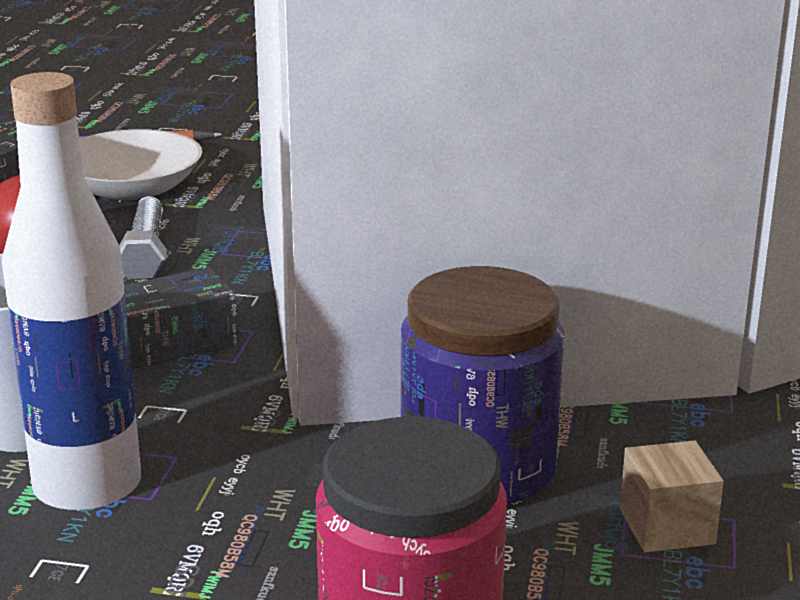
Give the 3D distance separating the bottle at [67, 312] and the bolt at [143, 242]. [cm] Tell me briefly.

Just about 29.6 cm.

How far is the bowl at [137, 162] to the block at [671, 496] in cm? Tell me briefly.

roughly 64.0 cm

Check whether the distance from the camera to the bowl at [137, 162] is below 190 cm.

yes

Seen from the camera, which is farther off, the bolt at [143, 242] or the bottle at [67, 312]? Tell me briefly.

The bolt.

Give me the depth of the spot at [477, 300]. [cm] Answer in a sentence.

The depth is 76.8 cm.

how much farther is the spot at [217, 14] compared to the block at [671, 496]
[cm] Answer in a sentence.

The gap is 91.7 cm.

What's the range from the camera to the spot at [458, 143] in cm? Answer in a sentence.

The depth is 79.5 cm.

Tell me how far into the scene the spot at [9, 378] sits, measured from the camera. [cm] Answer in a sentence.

The depth is 80.7 cm.

